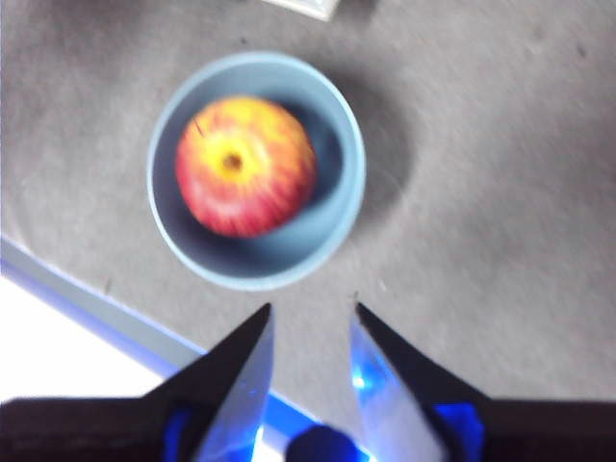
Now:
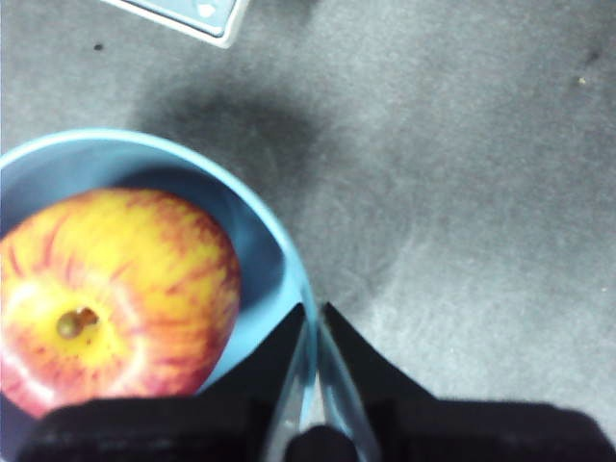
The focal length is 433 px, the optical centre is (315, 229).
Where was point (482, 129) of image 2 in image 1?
[474, 81]
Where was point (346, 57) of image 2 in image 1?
[391, 42]
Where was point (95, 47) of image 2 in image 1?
[242, 42]
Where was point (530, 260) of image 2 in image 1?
[507, 162]
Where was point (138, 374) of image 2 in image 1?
[266, 178]
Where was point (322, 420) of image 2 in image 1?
[365, 280]
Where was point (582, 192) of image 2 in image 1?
[538, 117]
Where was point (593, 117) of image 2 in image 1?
[542, 72]
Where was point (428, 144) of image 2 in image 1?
[440, 91]
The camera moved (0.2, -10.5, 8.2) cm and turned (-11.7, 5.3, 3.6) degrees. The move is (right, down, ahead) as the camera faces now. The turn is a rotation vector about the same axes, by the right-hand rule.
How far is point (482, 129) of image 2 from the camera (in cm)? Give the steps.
In image 1: (474, 81)
Lens distortion: small
With the camera's turn undone = (474, 81) rotated by (11.7, -5.3, -3.6) degrees = (430, -30)
Shift in y = -30 - 129 = -159 px
Pixels from centre = -30 - 229 = -259 px
Depth = (focal length * move down - pixels from centre * move ahead) / shift = (433 * (-10.5) - (-259) * 8.2) / (-159) = (-4546.5 - (-2123.8)) / (-159) = -2422.7 / (-159) = 15.2 cm
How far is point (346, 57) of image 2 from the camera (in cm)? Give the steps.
In image 1: (391, 42)
Lens distortion: small
With the camera's turn undone = (391, 42) rotated by (11.7, -5.3, -3.6) degrees = (341, -76)
Shift in y = -76 - 57 = -133 px
Pixels from centre = -76 - 229 = -305 px
Depth = (focal length * move down - pixels from centre * move ahead) / shift = (433 * (-10.5) - (-305) * 8.2) / (-133) = (-4546.5 - (-2501)) / (-133) = -2045.5 / (-133) = 15.4 cm
